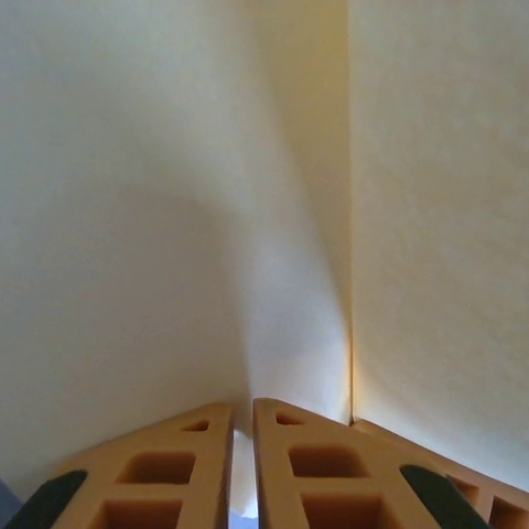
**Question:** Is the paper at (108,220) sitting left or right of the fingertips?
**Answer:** left

